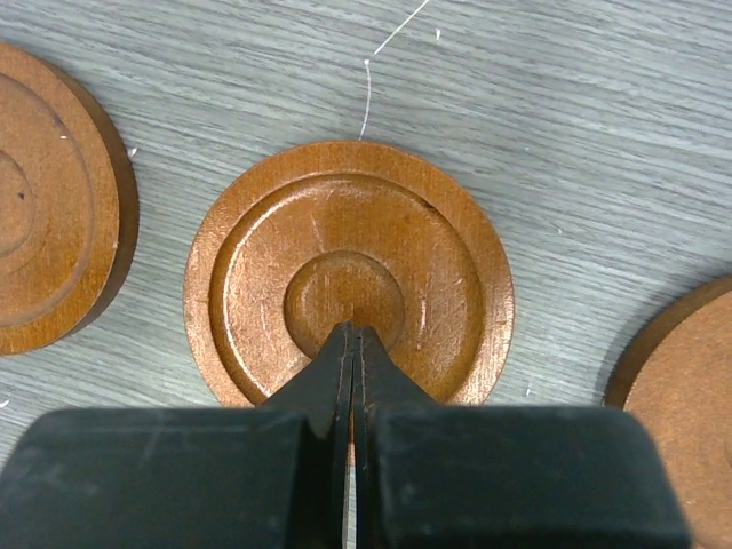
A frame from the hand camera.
the spot at pixel <472, 530> distance from lens = 3.0 centimeters
spatial distance the spot at pixel <472, 530> to the spot at pixel <254, 252> = 12.9 centimeters
dist the spot at pixel <432, 146> to the spot at pixel <55, 172> = 12.7 centimeters
distance camera to the spot at pixel <85, 164> = 14.7 centimeters
